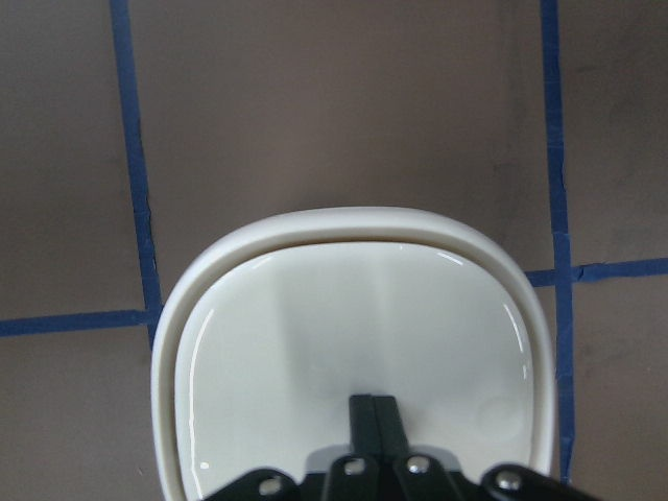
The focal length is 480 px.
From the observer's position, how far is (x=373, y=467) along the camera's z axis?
113 mm

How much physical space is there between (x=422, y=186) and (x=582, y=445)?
0.628 ft

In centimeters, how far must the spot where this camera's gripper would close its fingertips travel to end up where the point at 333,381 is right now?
2.0

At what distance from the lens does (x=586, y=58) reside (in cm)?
27.8

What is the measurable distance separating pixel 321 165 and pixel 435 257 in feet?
0.453

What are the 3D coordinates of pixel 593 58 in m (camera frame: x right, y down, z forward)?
(0.146, -0.109, 0.278)

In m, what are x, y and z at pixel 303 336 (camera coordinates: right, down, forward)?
(-0.012, 0.030, 0.161)

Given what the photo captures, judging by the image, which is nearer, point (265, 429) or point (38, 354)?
point (265, 429)

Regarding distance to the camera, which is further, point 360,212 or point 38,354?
point 38,354

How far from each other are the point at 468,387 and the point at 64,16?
11.21 inches

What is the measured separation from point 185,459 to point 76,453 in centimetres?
17.4

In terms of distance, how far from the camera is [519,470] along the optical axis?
10.7cm

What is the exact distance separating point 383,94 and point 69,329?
230mm

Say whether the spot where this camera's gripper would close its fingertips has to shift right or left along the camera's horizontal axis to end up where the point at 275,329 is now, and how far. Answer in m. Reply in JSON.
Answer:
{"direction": "left", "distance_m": 0.033}

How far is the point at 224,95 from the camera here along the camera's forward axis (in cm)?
27.4

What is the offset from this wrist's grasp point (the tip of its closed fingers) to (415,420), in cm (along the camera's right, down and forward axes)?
(1.5, -0.1, 0.4)

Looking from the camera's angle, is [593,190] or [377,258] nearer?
[377,258]

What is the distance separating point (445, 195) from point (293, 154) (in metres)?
0.091

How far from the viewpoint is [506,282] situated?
0.174 meters

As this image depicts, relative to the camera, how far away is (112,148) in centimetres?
27.5

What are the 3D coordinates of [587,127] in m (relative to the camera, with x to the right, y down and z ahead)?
(0.144, -0.070, 0.282)

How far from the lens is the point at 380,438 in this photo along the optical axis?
0.129m

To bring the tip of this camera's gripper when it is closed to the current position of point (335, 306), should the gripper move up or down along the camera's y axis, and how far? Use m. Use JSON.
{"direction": "up", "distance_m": 0.040}

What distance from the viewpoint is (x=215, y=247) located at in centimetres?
16.6

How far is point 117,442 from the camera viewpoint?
294mm
